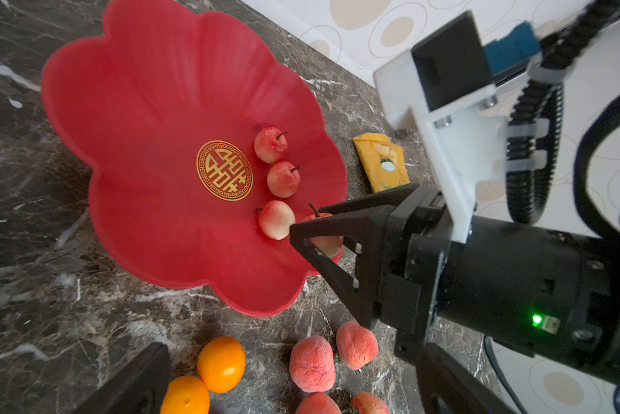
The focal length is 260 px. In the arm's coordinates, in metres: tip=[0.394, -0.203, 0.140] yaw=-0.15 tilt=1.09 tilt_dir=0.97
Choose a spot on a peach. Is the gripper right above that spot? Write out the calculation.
Peach: at (312, 369)
Going straight down, the gripper lands at: (178, 350)
Offset right in the picture ≈ 0.101 m
Offset up in the picture ≈ -0.014 m
Picture right, in the arm's axes = (cos(yaw), sin(yaw)) = (cos(-0.15), sin(-0.15)) = (0.989, -0.149)
Picture up, in the arm's axes = (-sin(yaw), cos(yaw)) = (0.149, 0.989)
Move = offset right × picture right + offset up × picture up = 0.101 × (0.989, -0.149) + (-0.014) × (0.149, 0.989) = (0.098, -0.029) m
Goal = tip + move = (0.394, -0.203) + (0.098, -0.029) = (0.492, -0.232) m
Distance to move = √(0.098² + (-0.029)²) = 0.102 m
Lined up (within 0.02 m)? 0.102 ≥ 0.02, so no
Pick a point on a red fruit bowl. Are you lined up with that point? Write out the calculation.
Red fruit bowl: at (163, 94)
Going straight down, the gripper lands at: (178, 350)
Offset right in the picture ≈ -0.054 m
Offset up in the picture ≈ 0.184 m
Picture right, in the arm's axes = (cos(yaw), sin(yaw)) = (cos(-0.15), sin(-0.15)) = (0.989, -0.149)
Picture up, in the arm's axes = (-sin(yaw), cos(yaw)) = (0.149, 0.989)
Move = offset right × picture right + offset up × picture up = -0.054 × (0.989, -0.149) + 0.184 × (0.149, 0.989) = (-0.026, 0.190) m
Goal = tip + move = (0.394, -0.203) + (-0.026, 0.190) = (0.368, -0.013) m
Distance to move = √((-0.026)² + 0.190²) = 0.192 m
Lined up (within 0.02 m)? 0.192 ≥ 0.02, so no
